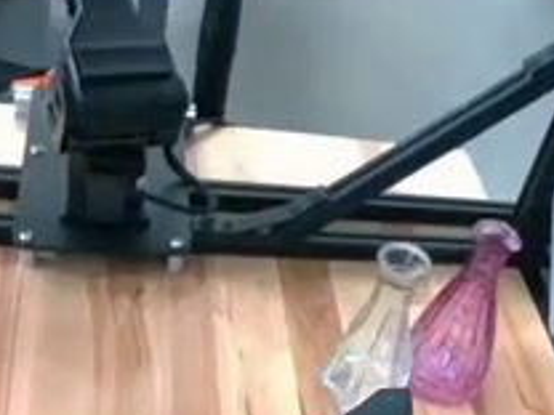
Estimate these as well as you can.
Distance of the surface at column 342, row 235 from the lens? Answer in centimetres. 75.4 cm
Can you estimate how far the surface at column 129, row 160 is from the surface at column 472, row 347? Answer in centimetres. 28.9 cm
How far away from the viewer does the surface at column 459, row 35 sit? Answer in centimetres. 317.3 cm
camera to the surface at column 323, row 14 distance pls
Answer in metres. 3.091 m
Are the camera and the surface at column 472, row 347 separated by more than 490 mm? Yep
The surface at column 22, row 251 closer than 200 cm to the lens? Yep
